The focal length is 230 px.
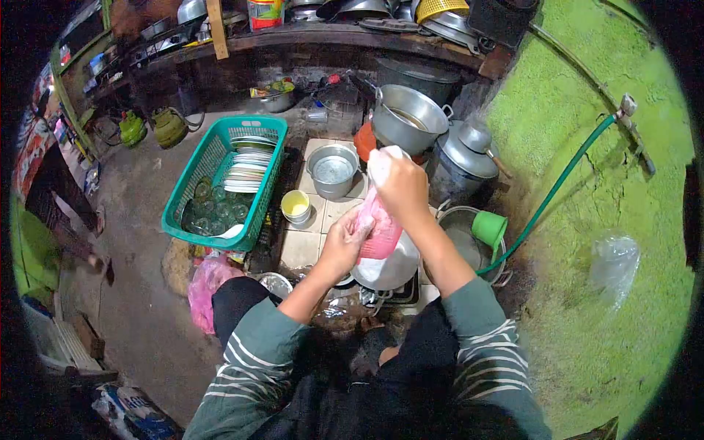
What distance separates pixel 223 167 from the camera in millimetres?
992

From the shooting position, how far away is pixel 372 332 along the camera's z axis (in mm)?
725

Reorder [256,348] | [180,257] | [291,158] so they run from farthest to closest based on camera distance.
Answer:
[291,158], [180,257], [256,348]

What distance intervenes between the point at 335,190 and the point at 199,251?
27.86 inches

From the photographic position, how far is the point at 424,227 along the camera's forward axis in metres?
0.328

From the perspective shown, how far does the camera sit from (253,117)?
905mm

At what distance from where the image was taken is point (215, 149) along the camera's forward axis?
90.8 cm

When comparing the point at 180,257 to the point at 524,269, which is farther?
the point at 180,257

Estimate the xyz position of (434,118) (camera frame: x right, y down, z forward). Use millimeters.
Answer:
(323, -404, 845)

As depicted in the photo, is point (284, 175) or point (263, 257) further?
point (284, 175)

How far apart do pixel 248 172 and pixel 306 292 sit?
0.709 metres

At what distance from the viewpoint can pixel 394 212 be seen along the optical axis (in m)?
0.352

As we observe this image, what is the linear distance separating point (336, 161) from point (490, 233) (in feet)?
2.480

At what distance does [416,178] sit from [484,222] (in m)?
0.645

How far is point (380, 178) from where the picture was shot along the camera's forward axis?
1.112 feet

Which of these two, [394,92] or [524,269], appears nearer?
[524,269]

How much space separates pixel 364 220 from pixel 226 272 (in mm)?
692

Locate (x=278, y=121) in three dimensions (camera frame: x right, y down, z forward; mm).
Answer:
(-346, -411, 889)

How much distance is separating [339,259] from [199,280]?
715mm

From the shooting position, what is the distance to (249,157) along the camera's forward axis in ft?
2.851

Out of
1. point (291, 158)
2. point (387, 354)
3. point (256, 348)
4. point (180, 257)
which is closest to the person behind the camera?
point (256, 348)

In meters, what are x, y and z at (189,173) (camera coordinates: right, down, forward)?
(-0.719, -0.180, 0.761)

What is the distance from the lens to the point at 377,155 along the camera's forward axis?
345 mm
